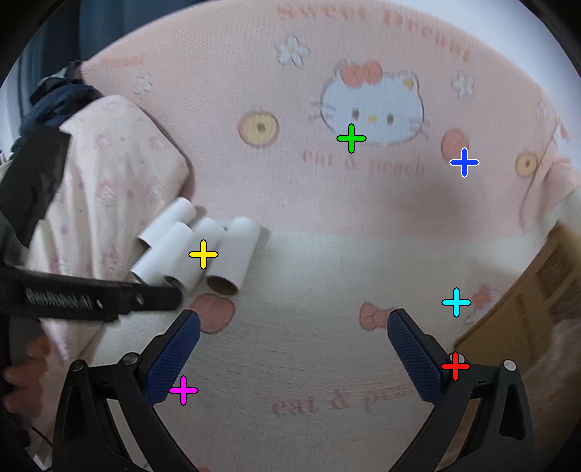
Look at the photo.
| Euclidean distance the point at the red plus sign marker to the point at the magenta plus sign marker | 23.4 cm |
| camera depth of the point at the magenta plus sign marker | 17.5 cm |
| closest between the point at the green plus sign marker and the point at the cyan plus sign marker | the point at the cyan plus sign marker |
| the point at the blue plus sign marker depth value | 31.4 cm |
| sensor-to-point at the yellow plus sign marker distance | 29.2 cm |
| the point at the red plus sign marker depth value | 5.5 cm |
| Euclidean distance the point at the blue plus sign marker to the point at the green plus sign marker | 24.1 cm |
